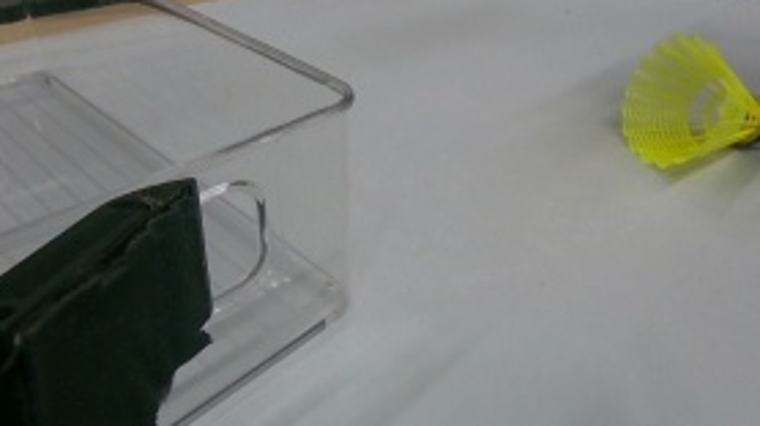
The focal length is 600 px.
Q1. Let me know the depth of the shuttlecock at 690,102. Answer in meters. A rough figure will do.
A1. 0.29m

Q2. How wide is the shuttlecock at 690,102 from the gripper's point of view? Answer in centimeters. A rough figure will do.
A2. 6cm

